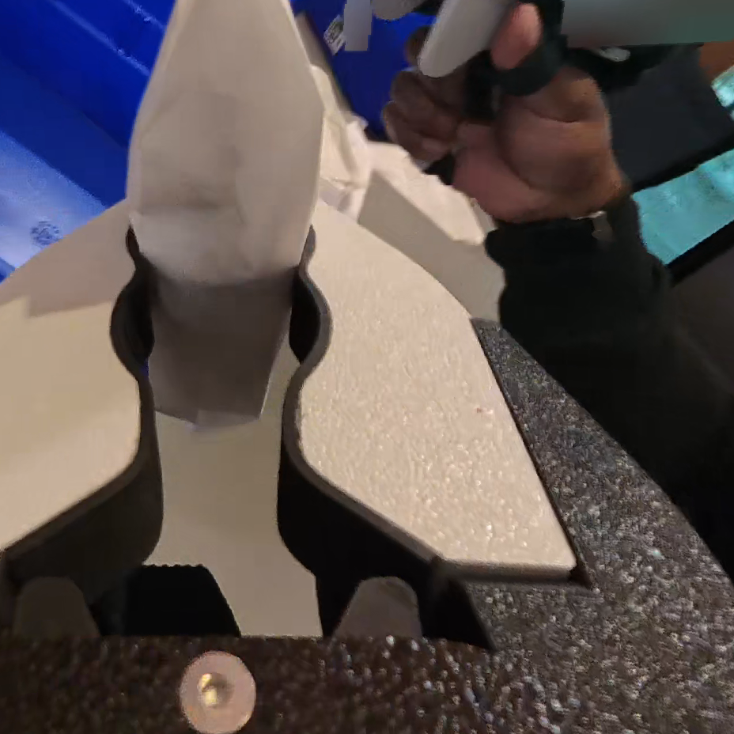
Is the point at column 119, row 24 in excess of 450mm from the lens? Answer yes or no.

No.

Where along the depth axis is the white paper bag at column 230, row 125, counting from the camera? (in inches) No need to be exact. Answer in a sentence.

The white paper bag at column 230, row 125 appears at a camera distance of 3in.

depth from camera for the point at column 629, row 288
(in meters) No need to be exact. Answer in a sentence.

The point at column 629, row 288 has a depth from the camera of 0.38m.

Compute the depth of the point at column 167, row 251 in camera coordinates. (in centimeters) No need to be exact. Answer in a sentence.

The point at column 167, row 251 lies at roughly 10cm from the camera.

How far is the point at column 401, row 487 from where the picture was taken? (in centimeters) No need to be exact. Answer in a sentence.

From where the picture was taken, the point at column 401, row 487 is about 7cm away.

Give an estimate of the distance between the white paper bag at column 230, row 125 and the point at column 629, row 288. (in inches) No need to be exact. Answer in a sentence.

The estimated distance from the point at column 629, row 288 to the white paper bag at column 230, row 125 is 13in.

